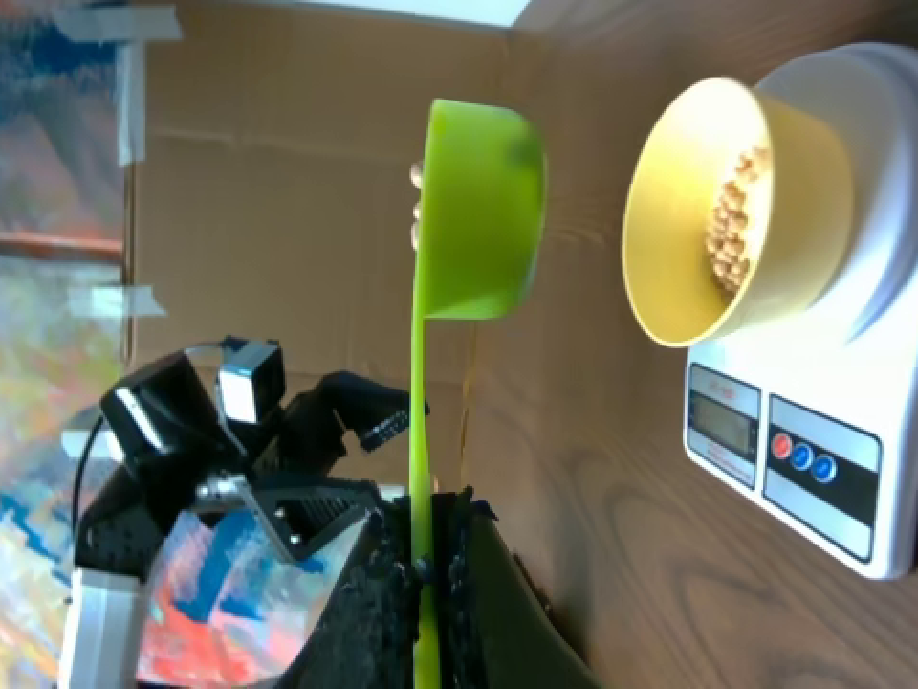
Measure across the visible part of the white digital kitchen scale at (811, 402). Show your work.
Actual size: about 21.3 cm
Edge pixels: (786, 522), (887, 45)
Size in the image = sqrt((887 - 786)^2 + (522 - 45)^2) = 488 px
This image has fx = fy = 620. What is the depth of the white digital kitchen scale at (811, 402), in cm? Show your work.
Depth = focal length * actual size / size in the image = 620 * 21.3 / 488 = 27.1 cm
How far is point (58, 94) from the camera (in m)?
0.984
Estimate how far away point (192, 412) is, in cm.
45.6
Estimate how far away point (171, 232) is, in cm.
103.5
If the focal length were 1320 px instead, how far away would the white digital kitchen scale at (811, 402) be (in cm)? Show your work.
Depth = focal length * actual size / size in the image = 1320 * 21.3 / 488 = 57.6 cm
